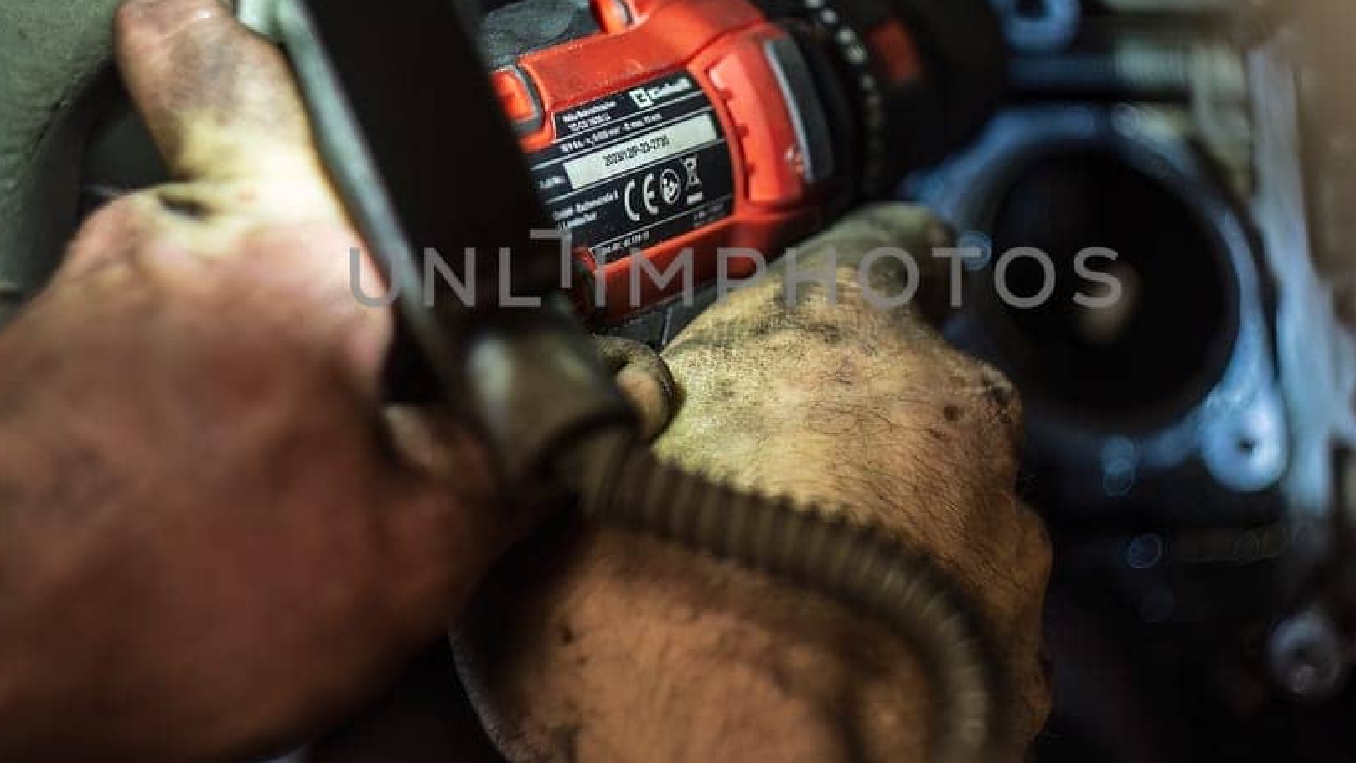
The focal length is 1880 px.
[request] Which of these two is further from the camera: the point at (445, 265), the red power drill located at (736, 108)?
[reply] That would be the red power drill located at (736, 108).
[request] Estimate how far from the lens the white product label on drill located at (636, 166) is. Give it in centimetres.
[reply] It's about 51 centimetres away.
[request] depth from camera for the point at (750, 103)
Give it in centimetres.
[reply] Around 55 centimetres.
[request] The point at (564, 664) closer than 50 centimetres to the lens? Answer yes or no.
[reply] yes
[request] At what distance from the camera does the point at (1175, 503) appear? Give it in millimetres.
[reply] Around 651 millimetres.
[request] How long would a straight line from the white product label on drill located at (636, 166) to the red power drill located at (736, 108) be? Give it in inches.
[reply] About 2 inches apart.
